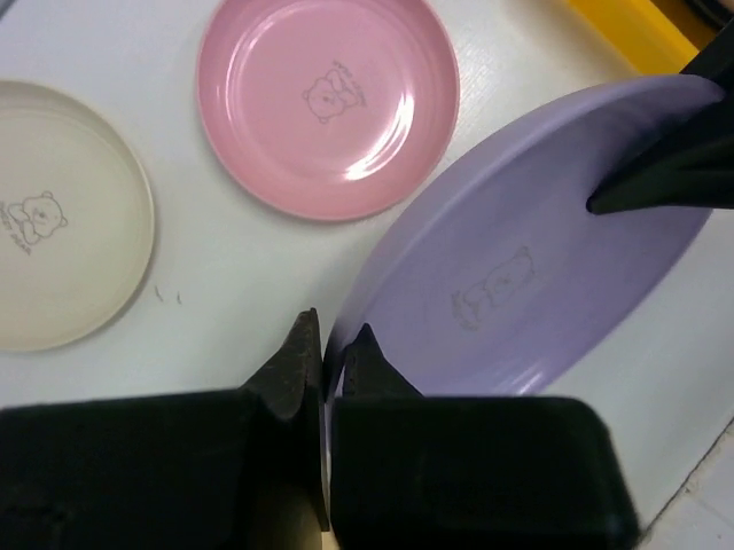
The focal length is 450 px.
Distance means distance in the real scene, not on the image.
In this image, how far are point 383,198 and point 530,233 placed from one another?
0.18m

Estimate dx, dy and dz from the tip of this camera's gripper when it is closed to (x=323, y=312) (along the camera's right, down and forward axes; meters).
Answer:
(-0.032, 0.012, 0.223)

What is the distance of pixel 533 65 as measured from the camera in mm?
375

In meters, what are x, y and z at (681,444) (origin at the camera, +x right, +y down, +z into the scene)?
(0.286, 0.155, 0.410)

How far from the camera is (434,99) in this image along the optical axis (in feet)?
1.20

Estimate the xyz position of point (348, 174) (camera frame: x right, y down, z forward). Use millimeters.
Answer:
(-19, -82, 365)

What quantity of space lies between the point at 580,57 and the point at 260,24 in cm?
26.6

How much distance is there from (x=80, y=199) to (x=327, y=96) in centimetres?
21.0

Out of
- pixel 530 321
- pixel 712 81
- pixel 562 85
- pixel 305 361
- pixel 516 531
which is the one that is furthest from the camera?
pixel 562 85

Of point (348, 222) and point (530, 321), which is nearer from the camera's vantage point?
point (530, 321)

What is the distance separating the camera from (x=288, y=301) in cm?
36.9

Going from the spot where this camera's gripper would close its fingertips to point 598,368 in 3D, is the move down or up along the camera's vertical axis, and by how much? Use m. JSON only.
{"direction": "down", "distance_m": 0.064}

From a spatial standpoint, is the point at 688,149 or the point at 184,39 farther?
the point at 184,39

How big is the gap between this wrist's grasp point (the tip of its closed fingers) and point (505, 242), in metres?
0.08

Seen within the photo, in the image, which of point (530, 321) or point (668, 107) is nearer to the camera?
point (668, 107)

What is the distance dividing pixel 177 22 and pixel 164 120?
0.08 meters

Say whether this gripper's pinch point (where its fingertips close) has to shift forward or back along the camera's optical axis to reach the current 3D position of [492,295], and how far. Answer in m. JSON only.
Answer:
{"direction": "forward", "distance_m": 0.055}

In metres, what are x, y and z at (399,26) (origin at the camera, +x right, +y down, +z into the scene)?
(0.023, -0.201, 0.360)

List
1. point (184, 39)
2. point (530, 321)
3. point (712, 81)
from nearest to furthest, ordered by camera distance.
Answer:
point (712, 81) < point (530, 321) < point (184, 39)

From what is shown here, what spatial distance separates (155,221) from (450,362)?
0.872 ft

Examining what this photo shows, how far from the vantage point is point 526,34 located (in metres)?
0.37

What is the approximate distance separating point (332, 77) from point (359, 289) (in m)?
0.28

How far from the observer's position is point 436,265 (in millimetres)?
164

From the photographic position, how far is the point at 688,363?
1.329 feet

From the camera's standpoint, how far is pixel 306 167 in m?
0.36

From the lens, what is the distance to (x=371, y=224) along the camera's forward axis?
0.37 m

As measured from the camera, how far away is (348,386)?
0.09 m
